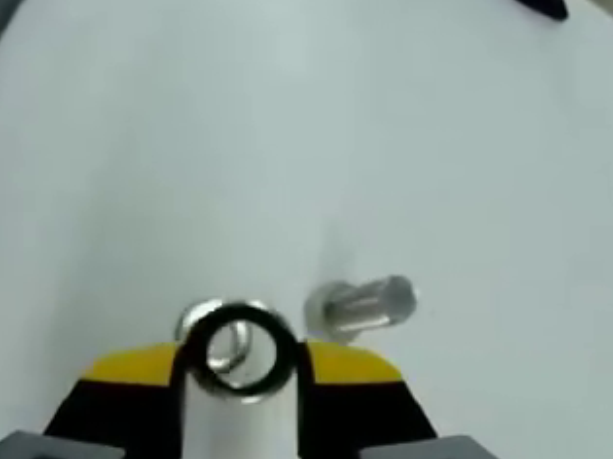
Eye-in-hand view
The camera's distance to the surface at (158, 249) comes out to 19.2cm.
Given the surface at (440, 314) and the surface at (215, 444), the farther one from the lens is the surface at (440, 314).
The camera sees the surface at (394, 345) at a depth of 21.4cm.
